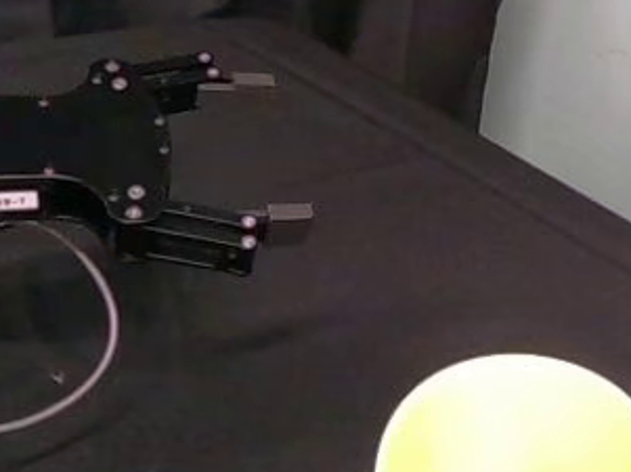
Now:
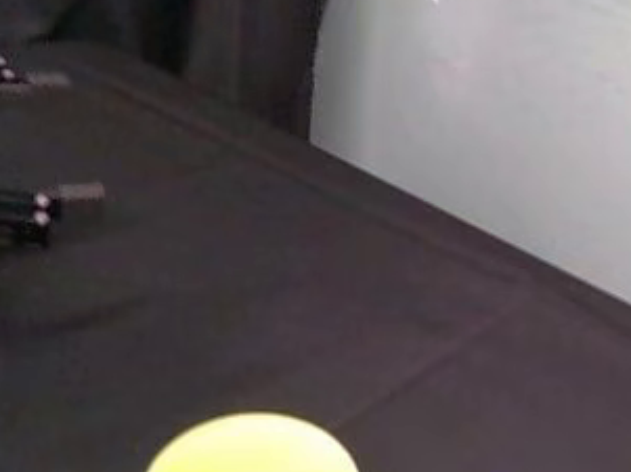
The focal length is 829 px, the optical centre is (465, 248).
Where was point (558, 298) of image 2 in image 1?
out of view
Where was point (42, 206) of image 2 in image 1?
[249, 228]
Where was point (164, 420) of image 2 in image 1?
[355, 457]
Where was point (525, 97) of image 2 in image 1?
out of view
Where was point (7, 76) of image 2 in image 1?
[212, 75]
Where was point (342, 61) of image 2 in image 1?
[511, 46]
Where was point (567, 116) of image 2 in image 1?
out of view
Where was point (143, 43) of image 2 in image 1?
[314, 22]
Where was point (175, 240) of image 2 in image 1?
[358, 247]
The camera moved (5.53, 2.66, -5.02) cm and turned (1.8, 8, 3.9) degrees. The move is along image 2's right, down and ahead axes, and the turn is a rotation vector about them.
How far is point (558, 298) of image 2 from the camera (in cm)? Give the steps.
In image 1: out of view, so can't triangulate
Depth by eye: about 53.7 cm
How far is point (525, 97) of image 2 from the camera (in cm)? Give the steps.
In image 1: out of view, so can't triangulate
Depth by eye: about 86.9 cm
